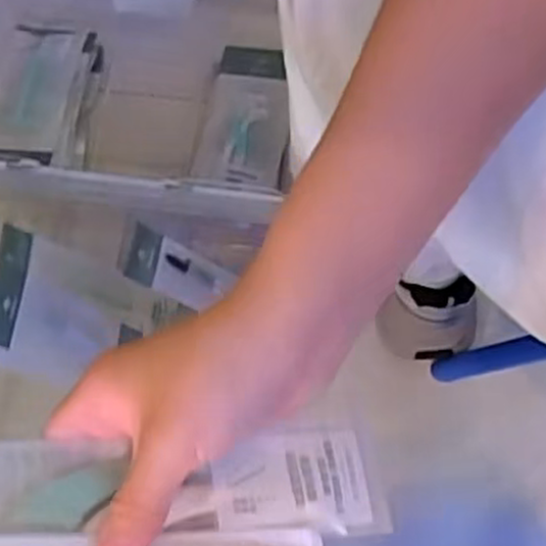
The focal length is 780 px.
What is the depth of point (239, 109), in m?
0.774
